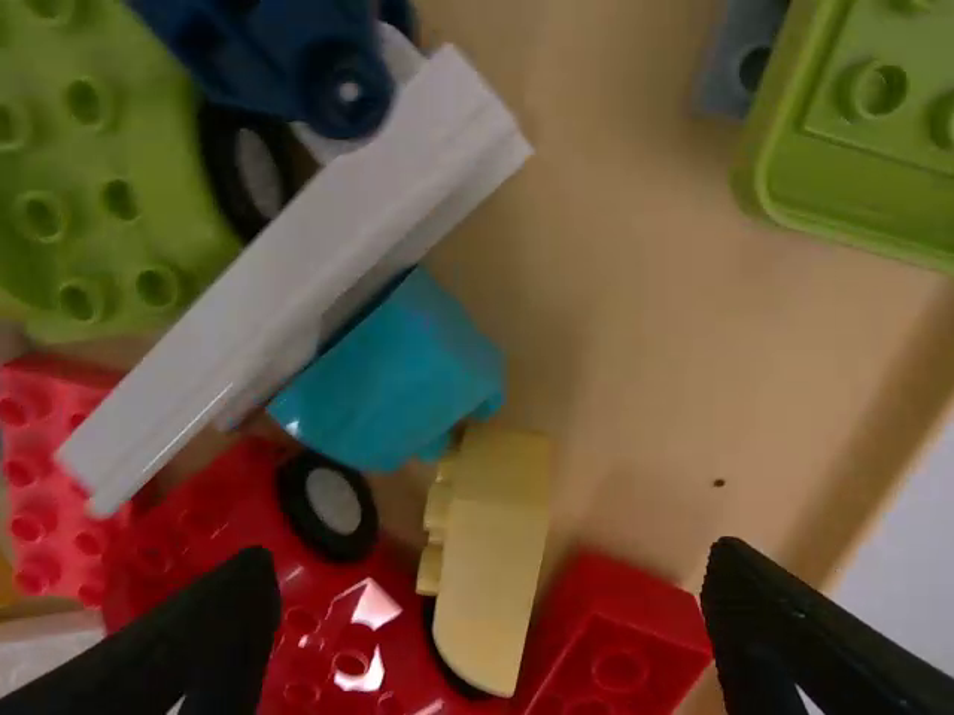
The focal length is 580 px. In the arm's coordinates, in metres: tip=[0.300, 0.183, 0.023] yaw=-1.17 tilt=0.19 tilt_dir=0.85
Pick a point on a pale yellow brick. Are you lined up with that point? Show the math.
Pale yellow brick: pixel (500, 553)
Where the gripper would land: (499, 525)
Error right in the picture ~ 0.000 m
Error up in the picture ~ -0.005 m
Picture right, in the arm's axes = (cos(yaw), sin(yaw)) = (cos(-1.17), sin(-1.17)) = (0.390, -0.921)
Picture up, in the arm's axes = (-sin(yaw), cos(yaw)) = (0.921, 0.390)
Move = error right * picture right + error up * picture up = 0.000 * (0.390, -0.921) + (-0.005) * (0.921, 0.390) = (-0.005, -0.002) m
New position = tip + move = (0.300, 0.183) + (-0.005, -0.002) = (0.295, 0.181) m
Distance to move = sqrt((-0.005)**2 + (-0.002)**2) = 0.005 m
Lined up (within 0.02 m)? 0.005 < 0.02, so yes
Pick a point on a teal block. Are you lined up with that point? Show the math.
Teal block: pixel (391, 374)
Where the gripper would land: (499, 525)
Error right in the picture ~ -0.020 m
Error up in the picture ~ 0.028 m
Picture right, in the arm's axes = (cos(yaw), sin(yaw)) = (cos(-1.17), sin(-1.17)) = (0.390, -0.921)
Picture up, in the arm's axes = (-sin(yaw), cos(yaw)) = (0.921, 0.390)
Move = error right * picture right + error up * picture up = -0.020 * (0.390, -0.921) + 0.028 * (0.921, 0.390) = (0.018, 0.029) m
New position = tip + move = (0.300, 0.183) + (0.018, 0.029) = (0.318, 0.212) m
Distance to move = sqrt(0.018**2 + 0.029**2) = 0.034 m
Lined up (within 0.02 m)? 0.034 >= 0.02, so no
